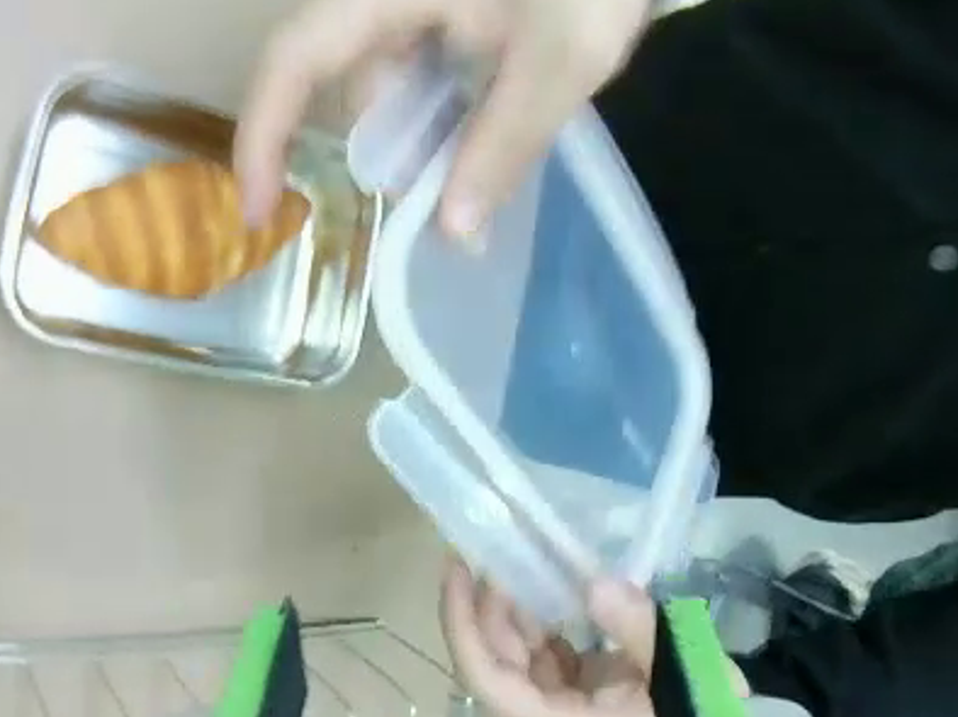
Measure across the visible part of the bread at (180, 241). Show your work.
Physical size ≈ 6.9 cm
Opposite edges: (150, 167), (203, 295)
Apparent size = √((203 - 150)² + (295 - 167)²) = 139 px
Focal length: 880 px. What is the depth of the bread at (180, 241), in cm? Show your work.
Distance from the camera = focal length · physical size / apparent size = 880 · 6.9 / 139 = 43.7 cm
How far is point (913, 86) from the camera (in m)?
0.379
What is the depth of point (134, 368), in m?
0.446
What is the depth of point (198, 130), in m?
0.438
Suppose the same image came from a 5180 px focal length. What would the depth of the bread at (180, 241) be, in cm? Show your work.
Distance from the camera = focal length · physical size / apparent size = 5180 · 6.9 / 139 = 257.1 cm
